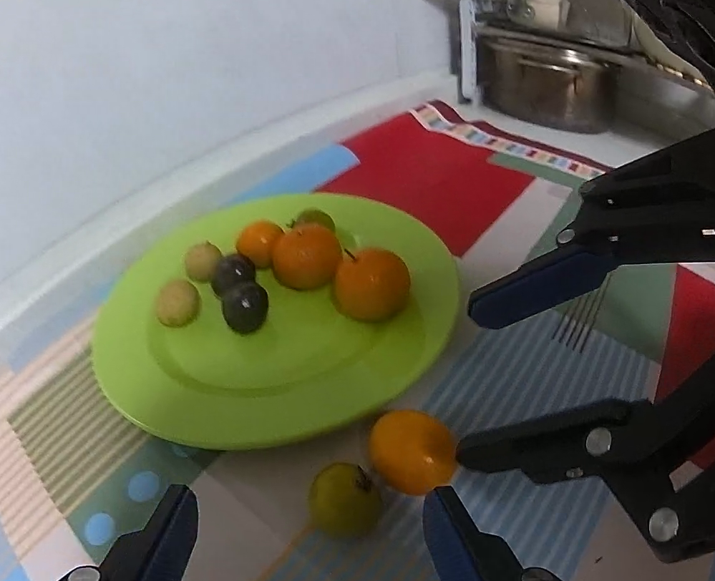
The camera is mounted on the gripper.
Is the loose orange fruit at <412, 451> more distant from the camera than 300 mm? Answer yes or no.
no
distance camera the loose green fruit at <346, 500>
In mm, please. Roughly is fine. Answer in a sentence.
From the viewpoint of this photo, the loose green fruit at <346, 500> is 144 mm away.
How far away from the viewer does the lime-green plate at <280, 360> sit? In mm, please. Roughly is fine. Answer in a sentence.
Relative to the camera, the lime-green plate at <280, 360> sits at a depth of 224 mm.
